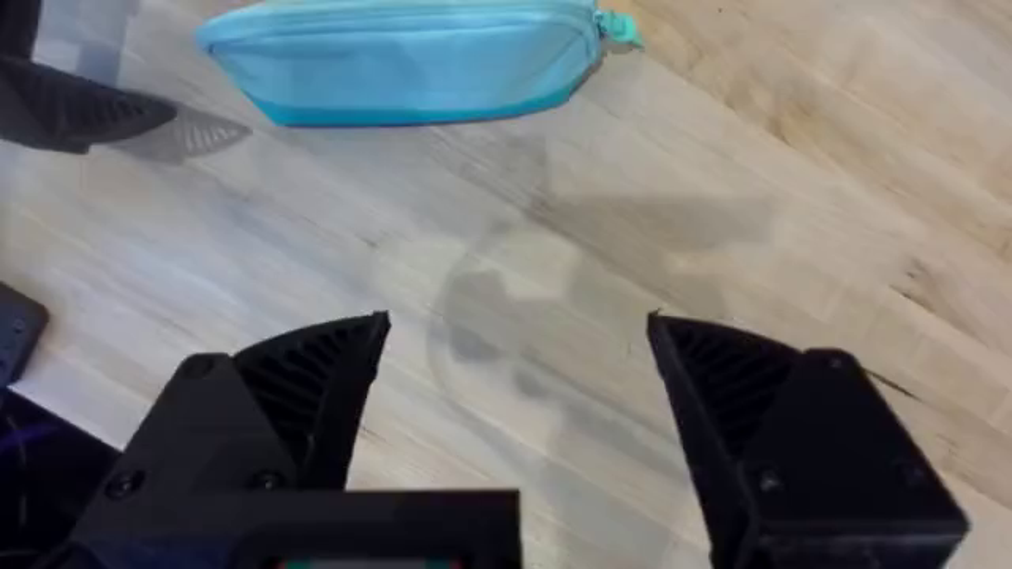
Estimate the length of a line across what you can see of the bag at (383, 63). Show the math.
Physical size: about 23.0 cm
Opposite edges: (220, 63), (595, 63)
Apparent size = 595 - 220 = 375 px
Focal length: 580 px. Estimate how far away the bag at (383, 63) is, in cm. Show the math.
Distance from the camera = focal length * physical size / apparent size = 580 * 23.0 / 375 = 35.6 cm
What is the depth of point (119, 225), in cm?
41.9
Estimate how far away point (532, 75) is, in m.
0.349
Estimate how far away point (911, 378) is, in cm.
41.9
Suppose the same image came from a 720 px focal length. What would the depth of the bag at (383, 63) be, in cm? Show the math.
Distance from the camera = focal length * physical size / apparent size = 720 * 23.0 / 375 = 44.2 cm
